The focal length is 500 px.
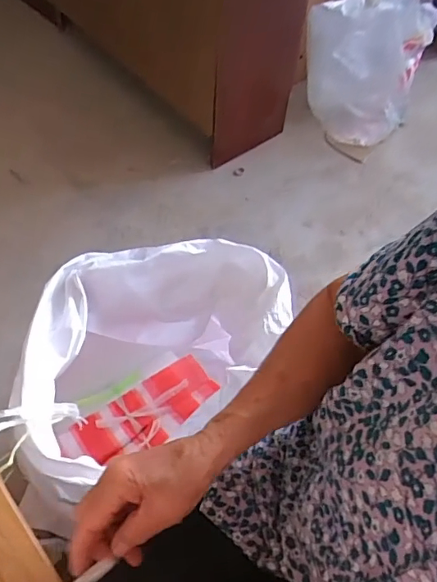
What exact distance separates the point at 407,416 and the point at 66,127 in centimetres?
106.4

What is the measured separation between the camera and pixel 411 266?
32.4 cm

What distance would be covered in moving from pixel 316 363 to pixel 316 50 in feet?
2.88

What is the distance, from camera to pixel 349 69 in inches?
43.51

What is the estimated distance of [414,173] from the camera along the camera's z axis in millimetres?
1207

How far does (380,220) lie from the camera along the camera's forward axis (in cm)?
113.7

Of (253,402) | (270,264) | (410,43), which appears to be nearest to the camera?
(253,402)

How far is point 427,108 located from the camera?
4.070 feet

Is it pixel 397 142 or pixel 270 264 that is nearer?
pixel 270 264

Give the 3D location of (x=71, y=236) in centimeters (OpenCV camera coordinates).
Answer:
(-32.6, -12.0, 109.1)

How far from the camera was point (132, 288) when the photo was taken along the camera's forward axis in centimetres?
68.3

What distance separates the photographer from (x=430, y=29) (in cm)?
109.2

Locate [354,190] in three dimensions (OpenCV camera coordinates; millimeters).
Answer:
(308, -226, 1175)

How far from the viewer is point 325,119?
1191 mm

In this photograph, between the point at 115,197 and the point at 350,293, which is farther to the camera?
the point at 115,197

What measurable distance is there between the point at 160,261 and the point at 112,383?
339mm

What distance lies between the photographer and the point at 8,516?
0.41 meters

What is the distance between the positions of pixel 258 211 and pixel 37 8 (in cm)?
96.8

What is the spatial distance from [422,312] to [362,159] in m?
0.97

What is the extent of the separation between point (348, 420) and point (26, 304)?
0.85m

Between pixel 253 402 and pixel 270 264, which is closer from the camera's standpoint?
pixel 253 402

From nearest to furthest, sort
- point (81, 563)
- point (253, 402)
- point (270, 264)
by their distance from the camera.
1. point (81, 563)
2. point (253, 402)
3. point (270, 264)

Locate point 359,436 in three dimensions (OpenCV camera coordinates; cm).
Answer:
(9.8, 10.2, 34.8)
